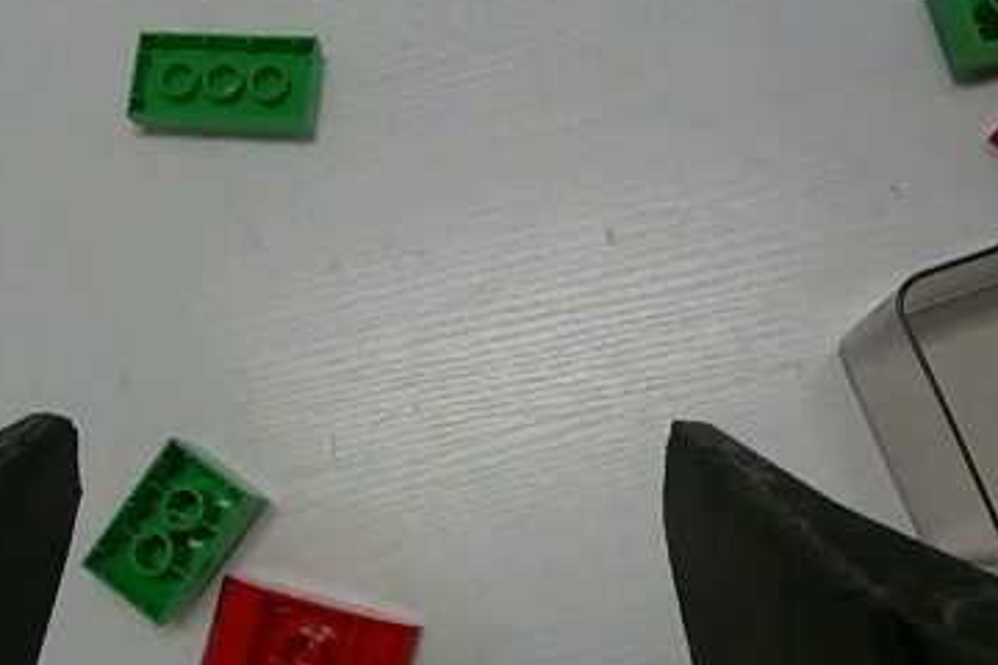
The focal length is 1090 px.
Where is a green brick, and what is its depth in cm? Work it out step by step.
Position in the image: (178, 530)
Endpoints: (125, 599), (224, 465)
Size in the image = sqrt((224 - 125)^2 + (599 - 465)^2) = 167 px
Real size ≈ 5.1 cm
Distance from the camera = focal length * real size / size in the image = 1090 * 5.1 / 167 = 33.3 cm
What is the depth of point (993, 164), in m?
0.342
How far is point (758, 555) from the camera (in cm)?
10.8
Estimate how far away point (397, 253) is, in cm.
36.0
